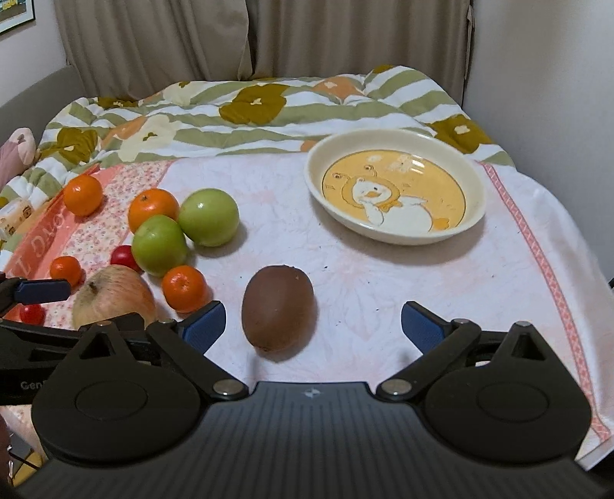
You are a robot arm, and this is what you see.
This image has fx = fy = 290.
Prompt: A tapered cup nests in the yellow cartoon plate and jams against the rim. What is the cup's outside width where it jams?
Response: 191 mm

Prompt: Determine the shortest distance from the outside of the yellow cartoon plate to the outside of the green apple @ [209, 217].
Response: 69 mm

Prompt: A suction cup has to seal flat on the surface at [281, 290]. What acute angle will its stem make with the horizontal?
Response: 84°

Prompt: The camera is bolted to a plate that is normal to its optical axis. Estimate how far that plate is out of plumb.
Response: 50°

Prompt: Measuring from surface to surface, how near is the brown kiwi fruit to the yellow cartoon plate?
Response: 59 mm

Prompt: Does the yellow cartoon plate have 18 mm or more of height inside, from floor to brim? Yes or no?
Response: Yes

